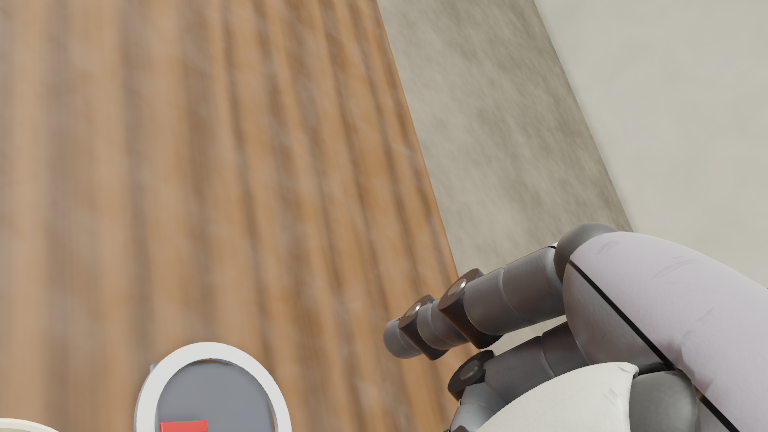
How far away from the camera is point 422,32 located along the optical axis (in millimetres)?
2896

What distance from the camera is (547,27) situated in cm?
421.0

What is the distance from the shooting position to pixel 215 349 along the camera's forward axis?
49.2 centimetres

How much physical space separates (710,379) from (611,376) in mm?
11

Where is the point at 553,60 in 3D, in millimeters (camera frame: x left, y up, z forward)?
(-1008, 925, 4021)

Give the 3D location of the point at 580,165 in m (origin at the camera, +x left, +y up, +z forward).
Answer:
(-1.020, 0.262, 3.509)

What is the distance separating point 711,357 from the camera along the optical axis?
0.245 ft

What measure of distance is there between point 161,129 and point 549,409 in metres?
0.530

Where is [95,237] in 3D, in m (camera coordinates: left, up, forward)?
(0.201, -0.015, 0.470)

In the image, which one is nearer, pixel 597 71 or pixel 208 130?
pixel 208 130

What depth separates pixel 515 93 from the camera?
3.333 metres

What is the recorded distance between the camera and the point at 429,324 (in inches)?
6.35

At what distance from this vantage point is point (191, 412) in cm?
45.9

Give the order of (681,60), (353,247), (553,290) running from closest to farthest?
(553,290) < (353,247) < (681,60)

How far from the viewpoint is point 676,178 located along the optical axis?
349.6 centimetres

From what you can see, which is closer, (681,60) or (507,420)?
(507,420)

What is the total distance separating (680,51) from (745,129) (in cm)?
57.0

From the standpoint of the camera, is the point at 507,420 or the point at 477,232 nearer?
the point at 507,420

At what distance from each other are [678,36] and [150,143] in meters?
3.652

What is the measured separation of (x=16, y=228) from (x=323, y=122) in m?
0.355

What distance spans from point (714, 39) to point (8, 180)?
3.711m

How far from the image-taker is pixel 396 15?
9.166 ft

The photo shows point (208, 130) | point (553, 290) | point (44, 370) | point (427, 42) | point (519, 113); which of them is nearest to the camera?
point (553, 290)
